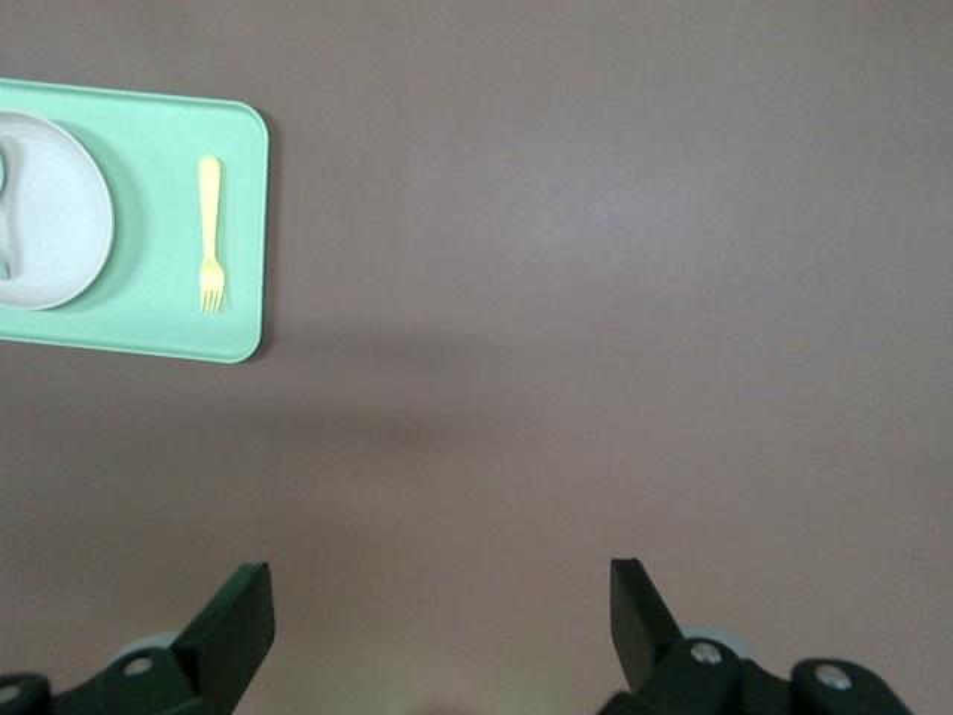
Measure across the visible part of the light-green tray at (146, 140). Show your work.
Actual size ≈ 26.8 cm
Edge pixels: (117, 351), (141, 94)
Size in pixels = √((141 - 117)² + (351 - 94)²) = 258 px
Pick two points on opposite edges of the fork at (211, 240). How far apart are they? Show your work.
Actual size ≈ 15.9 cm
Edge pixels: (210, 157), (212, 311)
Size in pixels = √((212 - 210)² + (311 - 157)²) = 154 px
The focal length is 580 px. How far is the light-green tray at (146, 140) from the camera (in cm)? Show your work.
Depth = focal length × actual size / size in pixels = 580 × 26.8 / 258 = 60.2 cm
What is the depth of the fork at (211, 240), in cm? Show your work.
Depth = focal length × actual size / size in pixels = 580 × 15.9 / 154 = 59.9 cm
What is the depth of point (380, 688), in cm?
68.3
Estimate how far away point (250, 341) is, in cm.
61.5
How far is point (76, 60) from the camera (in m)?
0.578
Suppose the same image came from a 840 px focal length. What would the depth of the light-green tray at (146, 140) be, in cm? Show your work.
Depth = focal length × actual size / size in pixels = 840 × 26.8 / 258 = 87.3 cm
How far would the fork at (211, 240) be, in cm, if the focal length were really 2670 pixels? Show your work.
Depth = focal length × actual size / size in pixels = 2670 × 15.9 / 154 = 275.7 cm
